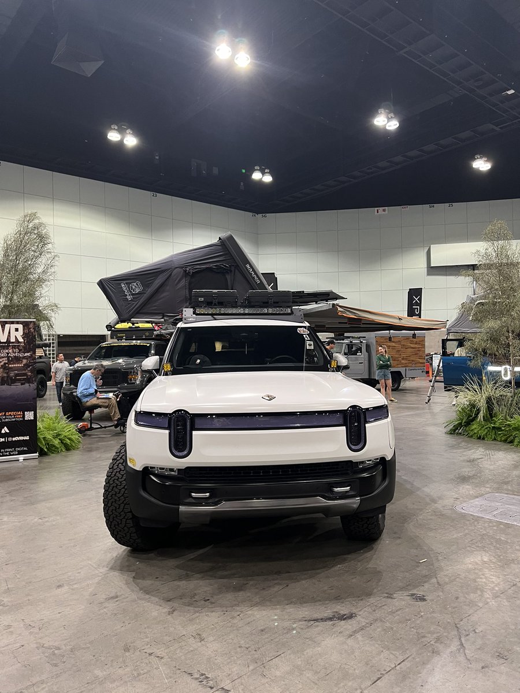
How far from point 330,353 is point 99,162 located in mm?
21815

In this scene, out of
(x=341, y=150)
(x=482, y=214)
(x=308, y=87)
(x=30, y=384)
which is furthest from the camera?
(x=482, y=214)

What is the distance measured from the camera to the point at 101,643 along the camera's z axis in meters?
2.37

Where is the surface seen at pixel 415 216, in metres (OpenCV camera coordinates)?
(9.69, -8.11, 29.75)

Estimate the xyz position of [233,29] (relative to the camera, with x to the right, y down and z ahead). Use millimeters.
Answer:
(-729, -8792, 13258)

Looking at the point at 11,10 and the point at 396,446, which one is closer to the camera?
the point at 396,446

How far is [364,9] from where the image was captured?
12.5 metres

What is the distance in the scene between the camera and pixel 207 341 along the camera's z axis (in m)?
4.29

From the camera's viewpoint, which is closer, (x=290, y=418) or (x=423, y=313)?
(x=290, y=418)

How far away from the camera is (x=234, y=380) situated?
348 cm

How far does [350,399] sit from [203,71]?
15.7m

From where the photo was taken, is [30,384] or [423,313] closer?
[30,384]

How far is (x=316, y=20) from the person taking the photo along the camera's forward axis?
509 inches

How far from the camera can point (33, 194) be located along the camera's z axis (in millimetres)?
23141

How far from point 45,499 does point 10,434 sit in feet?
7.21

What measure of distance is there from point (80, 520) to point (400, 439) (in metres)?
5.42

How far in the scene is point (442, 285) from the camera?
29.2m

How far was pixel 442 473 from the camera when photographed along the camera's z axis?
18.5 ft

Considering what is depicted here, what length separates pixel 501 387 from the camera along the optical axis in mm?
8297

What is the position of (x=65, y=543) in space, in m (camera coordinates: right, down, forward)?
(-1.51, 1.53, 3.71)

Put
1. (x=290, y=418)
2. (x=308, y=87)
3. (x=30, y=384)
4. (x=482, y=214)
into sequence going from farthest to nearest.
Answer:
1. (x=482, y=214)
2. (x=308, y=87)
3. (x=30, y=384)
4. (x=290, y=418)

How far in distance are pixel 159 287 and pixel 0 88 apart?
13.3 m

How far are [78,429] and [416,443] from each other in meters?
6.07
